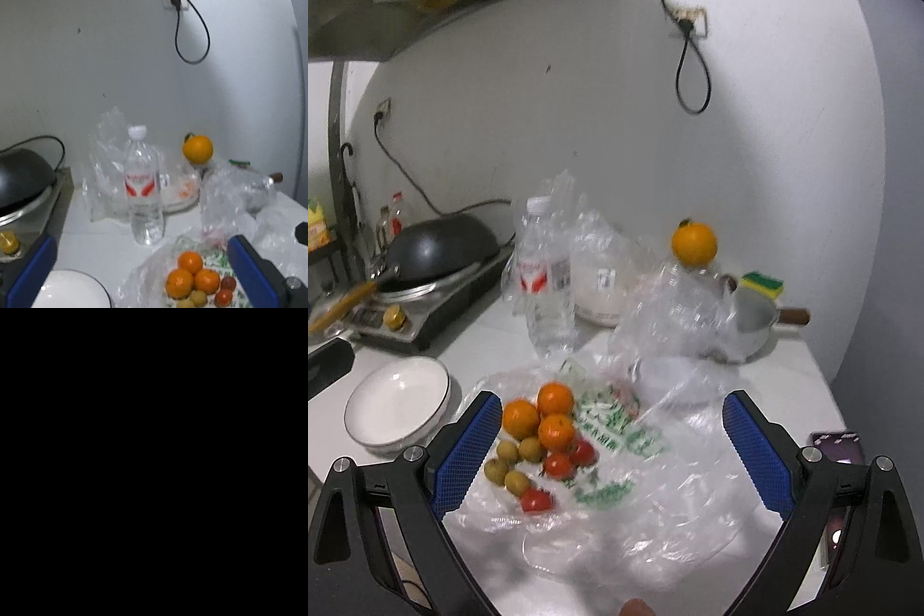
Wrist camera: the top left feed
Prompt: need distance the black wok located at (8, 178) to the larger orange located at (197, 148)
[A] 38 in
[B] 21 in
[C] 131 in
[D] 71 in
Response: B

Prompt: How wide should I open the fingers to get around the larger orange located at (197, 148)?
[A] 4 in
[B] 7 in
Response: A

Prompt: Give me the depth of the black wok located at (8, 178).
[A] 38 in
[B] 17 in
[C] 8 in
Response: B

